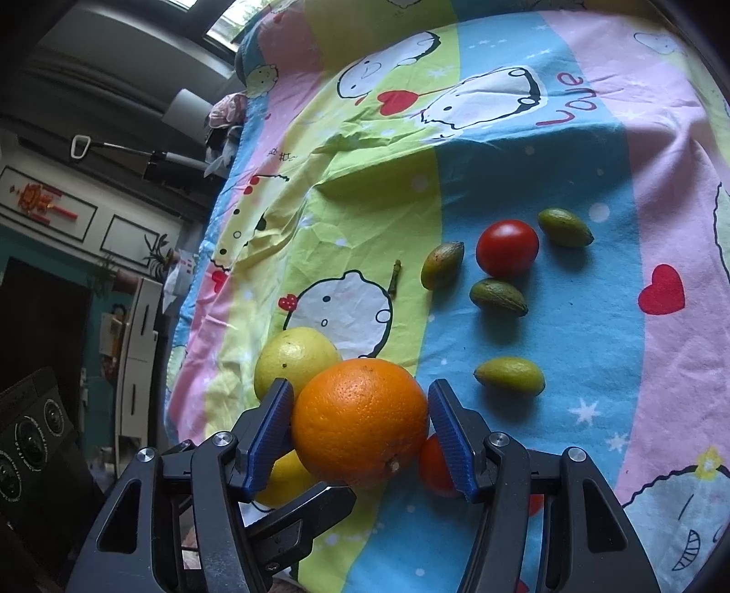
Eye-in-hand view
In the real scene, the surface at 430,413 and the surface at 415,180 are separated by 5.4 inches, point to point.
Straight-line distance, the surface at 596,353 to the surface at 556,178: 3.6 inches.
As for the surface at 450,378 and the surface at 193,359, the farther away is the surface at 193,359.
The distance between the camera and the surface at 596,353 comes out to 3.7 inches.
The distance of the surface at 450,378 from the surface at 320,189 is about 6.5 inches.
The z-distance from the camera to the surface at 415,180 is 6.4 inches.
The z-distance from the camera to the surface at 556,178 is 4.4 inches.
